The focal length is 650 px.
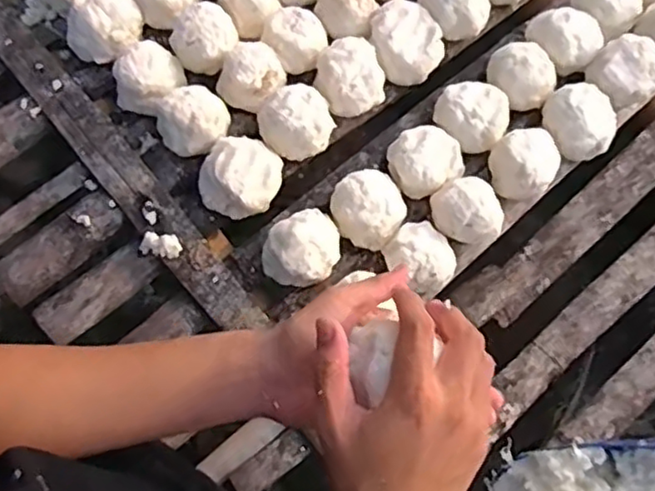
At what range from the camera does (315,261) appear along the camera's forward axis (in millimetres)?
625

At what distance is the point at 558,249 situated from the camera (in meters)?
0.702

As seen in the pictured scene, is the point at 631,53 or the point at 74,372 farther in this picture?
the point at 631,53

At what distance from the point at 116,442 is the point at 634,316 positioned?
0.531 meters

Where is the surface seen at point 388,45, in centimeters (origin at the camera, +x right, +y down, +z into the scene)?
(6.4, -21.1, 68.9)

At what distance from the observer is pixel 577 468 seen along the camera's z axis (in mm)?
545

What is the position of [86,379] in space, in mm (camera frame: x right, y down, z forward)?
(-152, 84, 404)

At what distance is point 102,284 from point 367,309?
12.51 inches

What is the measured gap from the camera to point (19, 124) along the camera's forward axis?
0.674 meters

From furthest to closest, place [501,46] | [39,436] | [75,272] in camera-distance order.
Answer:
1. [501,46]
2. [75,272]
3. [39,436]

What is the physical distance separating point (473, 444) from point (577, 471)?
0.674 ft

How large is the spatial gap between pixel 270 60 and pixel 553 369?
1.393 feet

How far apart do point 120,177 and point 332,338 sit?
1.201 feet

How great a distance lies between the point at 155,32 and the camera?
70.6 centimetres

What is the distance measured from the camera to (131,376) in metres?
0.413

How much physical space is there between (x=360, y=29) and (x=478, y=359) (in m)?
0.428

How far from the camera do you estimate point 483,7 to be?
0.723m

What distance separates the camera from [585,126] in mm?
678

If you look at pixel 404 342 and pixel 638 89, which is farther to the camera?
pixel 638 89

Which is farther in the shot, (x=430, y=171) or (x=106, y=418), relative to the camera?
(x=430, y=171)

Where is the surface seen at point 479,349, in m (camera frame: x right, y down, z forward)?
(0.094, 0.065, 0.409)

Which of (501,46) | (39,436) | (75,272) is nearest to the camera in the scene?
(39,436)

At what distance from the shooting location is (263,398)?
0.426 metres
